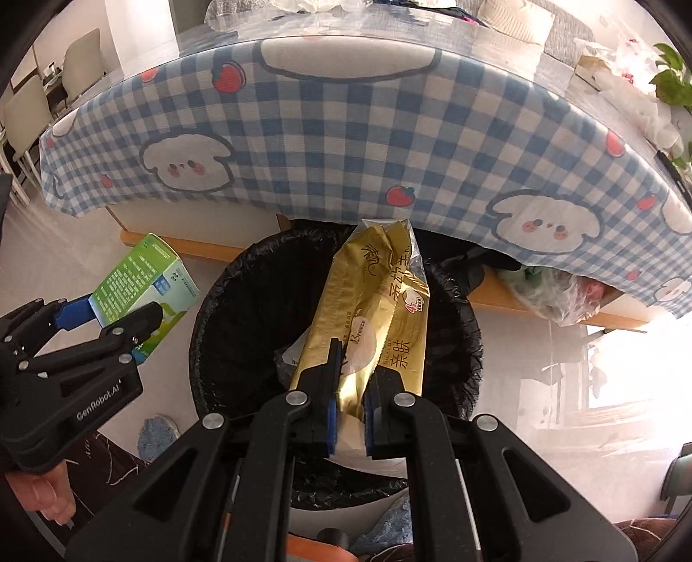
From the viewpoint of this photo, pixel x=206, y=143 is 17.2 cm away.
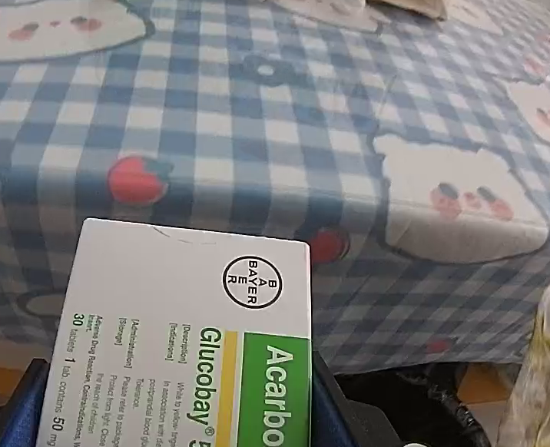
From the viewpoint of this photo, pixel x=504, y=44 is 37.5 cm away.
